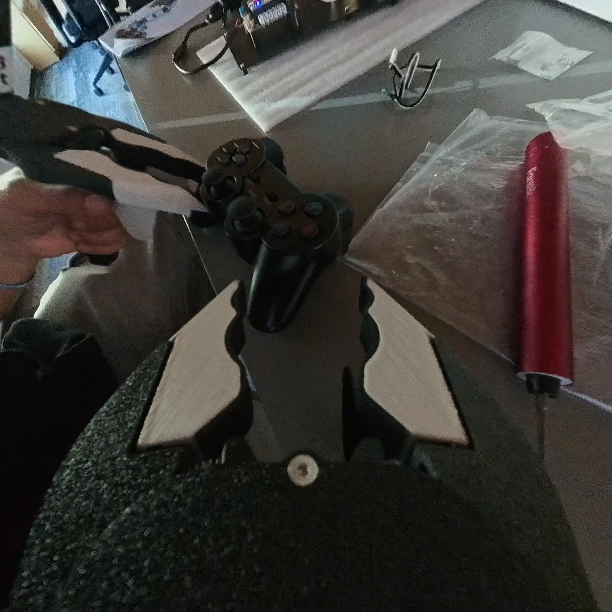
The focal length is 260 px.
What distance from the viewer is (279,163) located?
0.664ft

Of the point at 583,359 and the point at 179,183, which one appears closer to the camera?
the point at 583,359

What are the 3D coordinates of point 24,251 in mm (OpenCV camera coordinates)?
(-255, -49, 232)

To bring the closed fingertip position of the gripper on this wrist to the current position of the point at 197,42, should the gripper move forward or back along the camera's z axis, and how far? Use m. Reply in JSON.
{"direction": "forward", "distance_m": 0.281}

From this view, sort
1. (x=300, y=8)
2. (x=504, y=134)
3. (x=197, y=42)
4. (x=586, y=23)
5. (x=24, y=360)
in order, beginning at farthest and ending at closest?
1. (x=197, y=42)
2. (x=300, y=8)
3. (x=24, y=360)
4. (x=586, y=23)
5. (x=504, y=134)

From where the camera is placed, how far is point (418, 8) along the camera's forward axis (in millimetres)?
294

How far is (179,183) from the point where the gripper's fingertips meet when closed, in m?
0.17

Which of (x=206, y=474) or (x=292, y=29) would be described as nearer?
(x=206, y=474)

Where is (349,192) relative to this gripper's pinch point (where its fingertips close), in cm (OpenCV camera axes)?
(3.6, -7.8, 5.9)

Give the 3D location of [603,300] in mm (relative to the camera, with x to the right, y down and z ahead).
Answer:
(155, -3, 134)

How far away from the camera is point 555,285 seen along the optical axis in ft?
0.42

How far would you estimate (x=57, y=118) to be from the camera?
0.629 feet

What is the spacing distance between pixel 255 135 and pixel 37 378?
1.202 ft

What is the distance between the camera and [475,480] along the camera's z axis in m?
0.05

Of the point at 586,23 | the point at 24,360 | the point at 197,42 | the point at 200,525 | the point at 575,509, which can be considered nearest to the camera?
the point at 200,525

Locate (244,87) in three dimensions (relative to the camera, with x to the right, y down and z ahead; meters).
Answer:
(-0.076, -0.272, 0.319)

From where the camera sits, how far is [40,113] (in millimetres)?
188

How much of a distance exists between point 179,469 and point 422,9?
0.47 meters

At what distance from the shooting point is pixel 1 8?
0.509ft

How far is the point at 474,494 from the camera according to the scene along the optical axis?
51 mm

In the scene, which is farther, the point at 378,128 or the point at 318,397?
the point at 378,128

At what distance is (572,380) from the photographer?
112 mm

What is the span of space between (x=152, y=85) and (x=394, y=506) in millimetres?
588

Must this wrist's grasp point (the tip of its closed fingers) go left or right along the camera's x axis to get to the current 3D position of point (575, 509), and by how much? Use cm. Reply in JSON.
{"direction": "right", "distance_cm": 11.3}

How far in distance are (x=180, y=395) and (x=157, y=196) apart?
0.17 meters

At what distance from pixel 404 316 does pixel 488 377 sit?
7.3 centimetres

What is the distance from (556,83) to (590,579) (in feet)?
1.03
